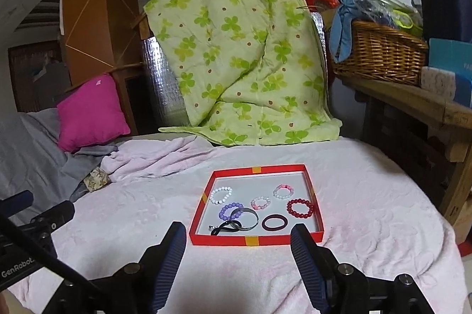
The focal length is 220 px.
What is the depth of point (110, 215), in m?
0.56
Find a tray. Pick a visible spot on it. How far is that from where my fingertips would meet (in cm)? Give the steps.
Where the fingertips would meet: pixel (238, 228), depth ≈ 12.9 cm
Tray: pixel (249, 183), depth ≈ 59.2 cm
Forward = object depth − fingertip depth = 59.2 − 12.9 = 46.3 cm
Right of the fingertips ≈ 3.4 cm
Down from the fingertips ≈ 0.4 cm
Straight-line distance = √(forward² + right² + down²) = √(46.3² + 3.4² + 0.4²) = 46.4 cm
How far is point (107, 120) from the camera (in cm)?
87.0
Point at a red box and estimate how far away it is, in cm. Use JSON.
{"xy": [198, 239], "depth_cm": 41.6}
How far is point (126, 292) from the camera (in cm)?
6.3
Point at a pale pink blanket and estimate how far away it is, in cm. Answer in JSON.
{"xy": [137, 158], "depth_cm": 79.9}
